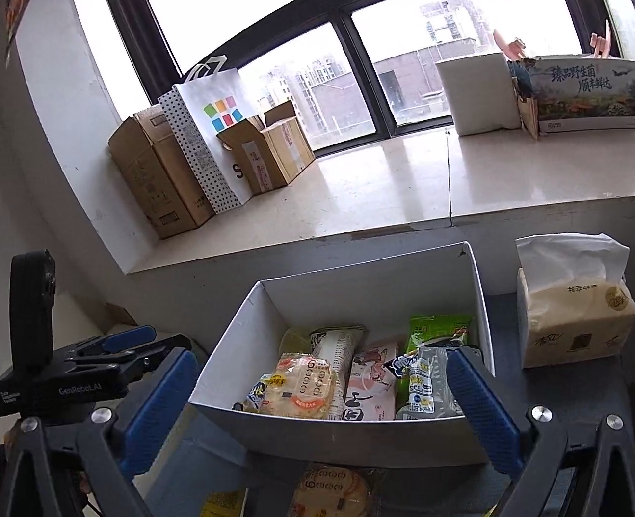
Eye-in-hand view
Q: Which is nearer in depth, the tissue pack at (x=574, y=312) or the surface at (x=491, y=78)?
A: The tissue pack at (x=574, y=312) is closer to the camera.
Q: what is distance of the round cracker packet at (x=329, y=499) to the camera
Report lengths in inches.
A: About 9 inches from the camera.
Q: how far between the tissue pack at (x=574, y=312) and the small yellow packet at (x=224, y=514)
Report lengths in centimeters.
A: Around 42 centimeters.
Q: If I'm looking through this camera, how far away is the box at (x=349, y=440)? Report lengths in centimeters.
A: I'd say 21 centimeters.
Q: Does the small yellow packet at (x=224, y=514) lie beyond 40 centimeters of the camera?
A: Nope.
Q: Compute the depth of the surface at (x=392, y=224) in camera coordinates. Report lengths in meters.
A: Somewhere near 0.39 meters.
